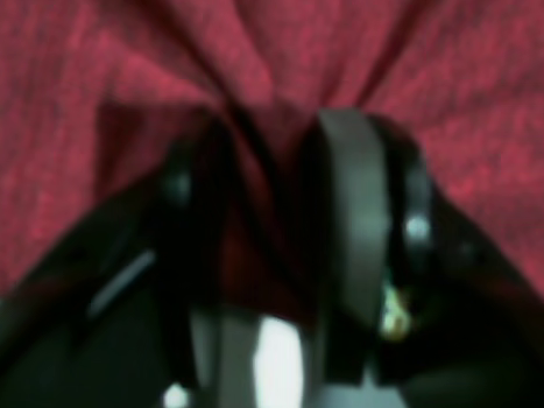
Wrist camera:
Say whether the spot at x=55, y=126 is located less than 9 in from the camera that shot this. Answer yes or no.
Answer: Yes
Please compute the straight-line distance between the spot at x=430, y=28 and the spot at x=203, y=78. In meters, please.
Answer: Approximately 0.047 m
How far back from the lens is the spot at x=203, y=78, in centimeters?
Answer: Approximately 12.7 cm
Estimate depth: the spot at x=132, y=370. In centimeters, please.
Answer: Approximately 8.8 cm
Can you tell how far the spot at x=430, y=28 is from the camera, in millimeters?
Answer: Approximately 128 mm
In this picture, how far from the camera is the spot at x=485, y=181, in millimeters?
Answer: Approximately 121 mm
